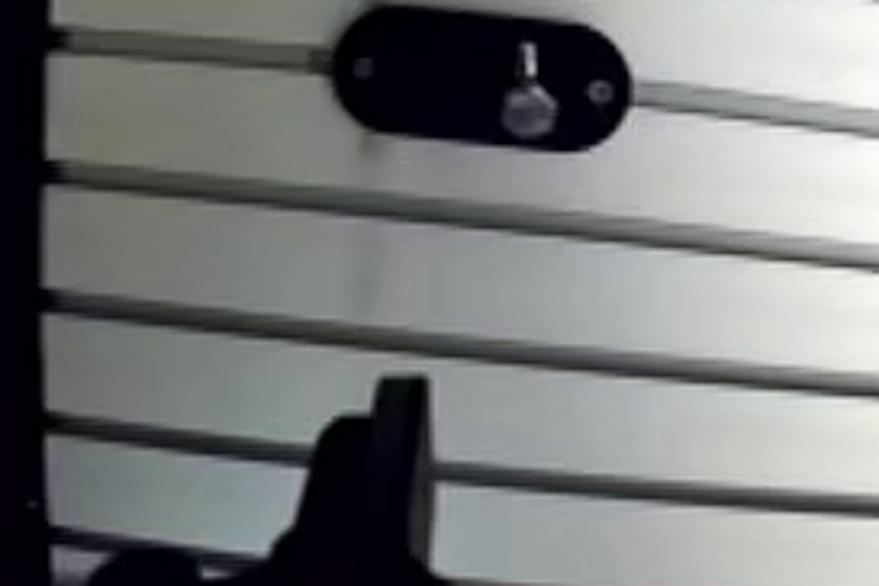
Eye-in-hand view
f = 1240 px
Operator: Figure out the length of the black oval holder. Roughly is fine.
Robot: Approximately 0.11 m.
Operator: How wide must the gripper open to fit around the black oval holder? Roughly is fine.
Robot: Approximately 0.05 m.
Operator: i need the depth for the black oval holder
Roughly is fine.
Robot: Approximately 0.42 m.
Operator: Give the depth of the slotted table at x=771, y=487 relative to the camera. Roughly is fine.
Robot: Approximately 0.47 m.
